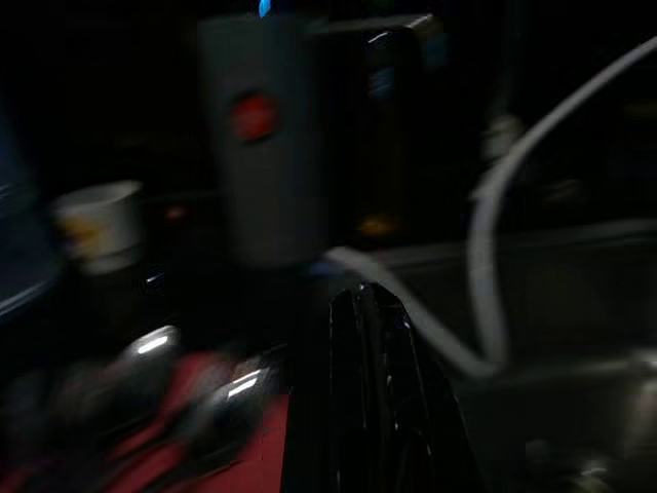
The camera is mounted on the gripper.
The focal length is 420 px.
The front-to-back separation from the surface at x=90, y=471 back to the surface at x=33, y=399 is 3.7 cm.
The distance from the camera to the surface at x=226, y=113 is 38.5 cm.
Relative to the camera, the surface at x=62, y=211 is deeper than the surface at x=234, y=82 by 6.7 cm.
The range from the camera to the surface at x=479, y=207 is 39.2 cm.
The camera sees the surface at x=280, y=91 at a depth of 37.5 cm.
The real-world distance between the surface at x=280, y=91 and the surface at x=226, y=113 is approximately 5.5 cm.
